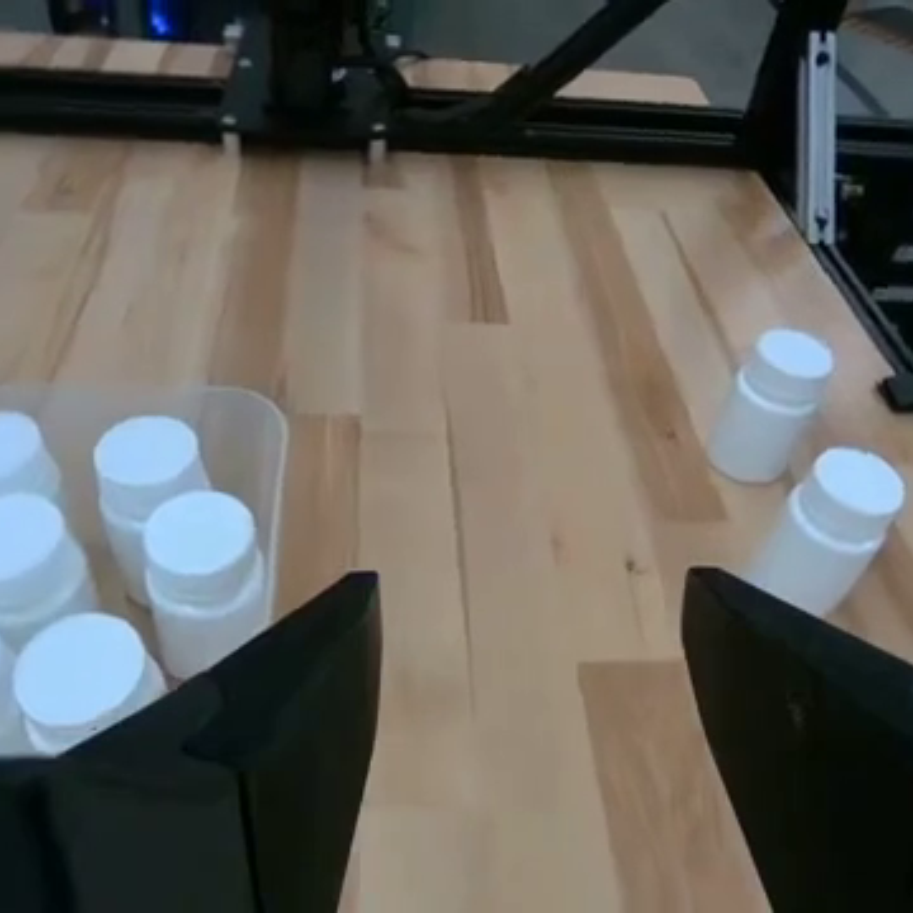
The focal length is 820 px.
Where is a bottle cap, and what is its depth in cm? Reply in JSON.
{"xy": [853, 493], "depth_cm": 31.6}
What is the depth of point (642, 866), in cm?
28.0
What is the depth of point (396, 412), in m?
0.426
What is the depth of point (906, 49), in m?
3.398
